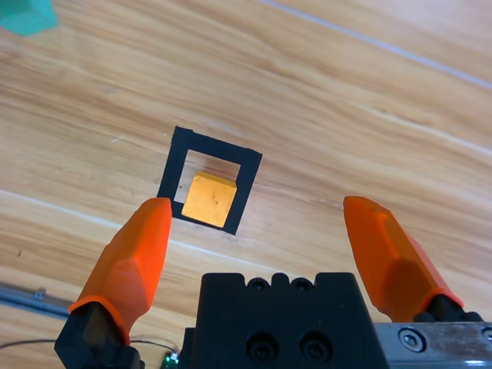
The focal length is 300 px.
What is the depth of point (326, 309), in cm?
7.3
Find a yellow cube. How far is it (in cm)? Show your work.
Position in the image: (209, 200)
Opposite edges: (188, 192), (230, 206)
Size in pixels = sqrt((230 - 188)^2 + (206 - 192)^2) = 44 px
True size ≈ 4.0 cm
Depth = focal length * true size / size in pixels = 300 * 4.0 / 44 = 27.3 cm
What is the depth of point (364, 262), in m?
0.126
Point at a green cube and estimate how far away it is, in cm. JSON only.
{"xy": [26, 15], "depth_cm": 27.8}
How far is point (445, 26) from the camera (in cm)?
32.8
